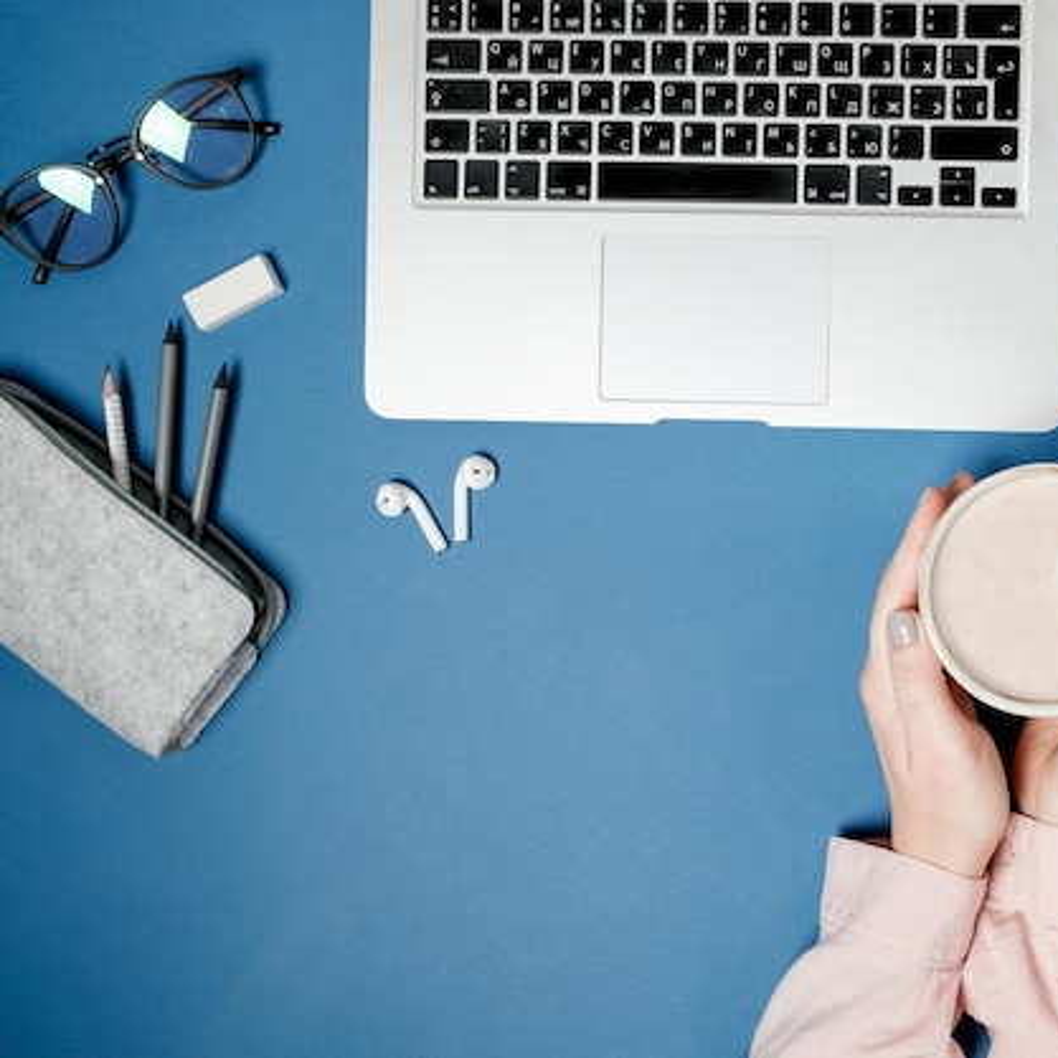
From the lens, the white eraser is about 919 millimetres away.
The physical length of the white eraser comes to roughly 44 millimetres.
The estimated width of the pen near (166, 419) is 8 millimetres.
Out of the coffee mug and the pen near (166, 419), closest to the camera is the coffee mug.
The physical length of the black keyboard key near (696, 181) comes to roughly 89 millimetres.
